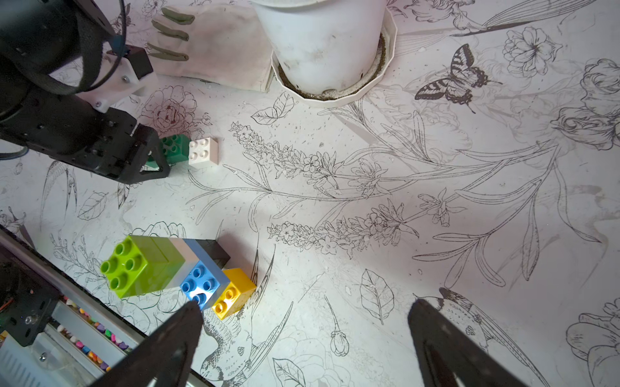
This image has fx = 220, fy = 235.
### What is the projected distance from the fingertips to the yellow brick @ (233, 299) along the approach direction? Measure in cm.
Close to 8.8 centimetres.

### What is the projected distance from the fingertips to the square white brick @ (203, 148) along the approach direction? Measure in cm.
Close to 22.3 centimetres.

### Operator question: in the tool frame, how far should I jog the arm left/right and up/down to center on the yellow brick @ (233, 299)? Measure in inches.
The gripper should go 2.9 inches left and 4.0 inches down.

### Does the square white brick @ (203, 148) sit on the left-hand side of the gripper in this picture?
yes

